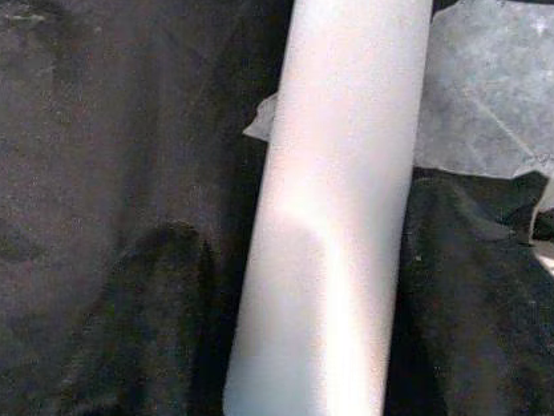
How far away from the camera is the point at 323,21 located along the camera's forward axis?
10.9 cm

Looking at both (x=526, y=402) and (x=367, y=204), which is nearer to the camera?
(x=526, y=402)

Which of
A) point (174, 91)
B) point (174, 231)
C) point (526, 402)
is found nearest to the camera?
point (526, 402)

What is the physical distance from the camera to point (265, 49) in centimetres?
11.9

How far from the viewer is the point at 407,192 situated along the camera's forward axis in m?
0.10

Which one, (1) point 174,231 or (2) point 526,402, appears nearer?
(2) point 526,402

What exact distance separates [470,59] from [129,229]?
0.262 ft

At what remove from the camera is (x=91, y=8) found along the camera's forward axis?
0.12 meters

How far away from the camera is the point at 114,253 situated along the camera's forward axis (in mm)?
107

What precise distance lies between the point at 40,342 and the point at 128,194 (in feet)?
0.11

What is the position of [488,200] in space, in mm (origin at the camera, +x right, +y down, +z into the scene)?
(41, -2, 107)

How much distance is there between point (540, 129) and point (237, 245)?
6.6 cm

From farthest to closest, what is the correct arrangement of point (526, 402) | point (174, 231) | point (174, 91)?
point (174, 91) > point (174, 231) > point (526, 402)

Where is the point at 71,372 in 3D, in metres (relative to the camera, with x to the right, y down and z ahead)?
(-0.024, 0.019, 0.063)

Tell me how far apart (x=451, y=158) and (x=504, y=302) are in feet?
0.15

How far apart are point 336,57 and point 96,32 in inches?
2.29

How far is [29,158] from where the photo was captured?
114 mm

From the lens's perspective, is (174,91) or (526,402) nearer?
(526,402)

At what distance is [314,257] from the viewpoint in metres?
0.10

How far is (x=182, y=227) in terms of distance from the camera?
3.49 inches

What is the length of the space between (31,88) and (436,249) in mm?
95

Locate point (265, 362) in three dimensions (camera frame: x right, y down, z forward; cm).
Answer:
(-0.2, 2.5, 9.1)

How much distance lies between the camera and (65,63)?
0.12 m
